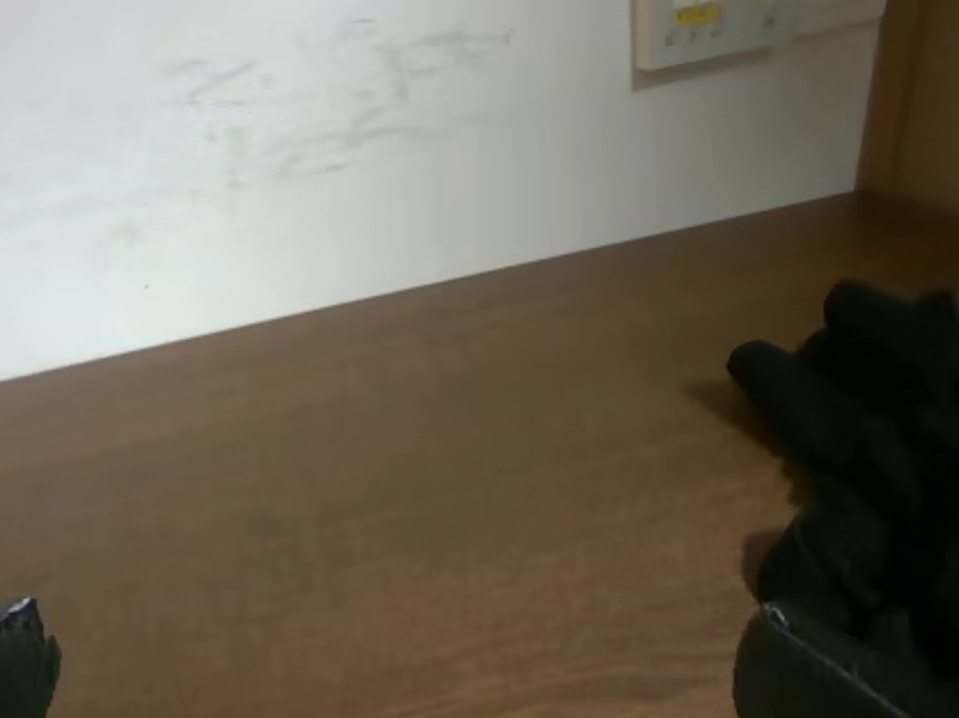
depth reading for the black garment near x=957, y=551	260 mm
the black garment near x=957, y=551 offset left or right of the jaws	Right: 198 mm
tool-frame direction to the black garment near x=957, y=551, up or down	Down
